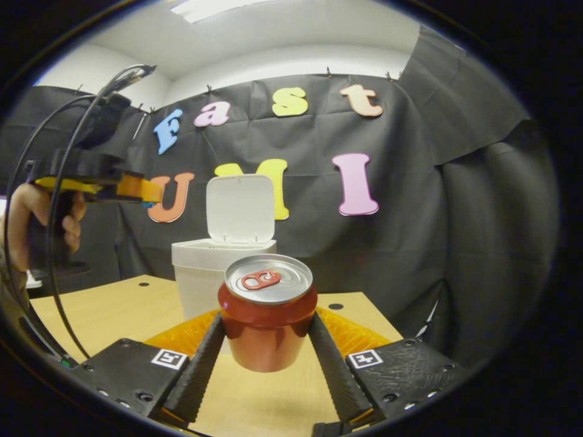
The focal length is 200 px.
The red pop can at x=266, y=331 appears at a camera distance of 0.088 m.
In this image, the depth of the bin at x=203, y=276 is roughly 0.321 m.
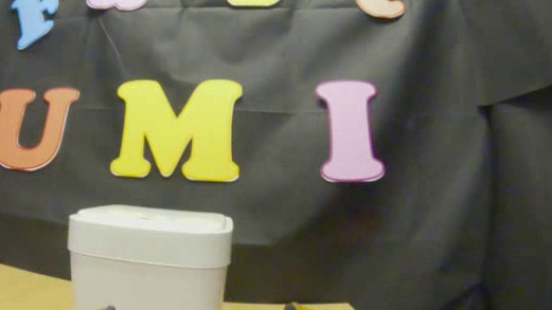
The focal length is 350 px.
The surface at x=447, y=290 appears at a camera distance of 0.815 m.
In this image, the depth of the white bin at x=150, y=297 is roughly 0.342 m.
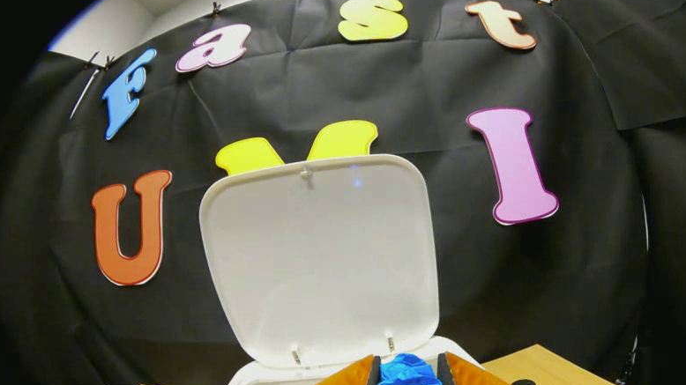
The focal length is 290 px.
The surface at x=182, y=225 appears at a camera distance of 0.527 m.
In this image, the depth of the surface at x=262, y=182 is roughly 0.202 m.
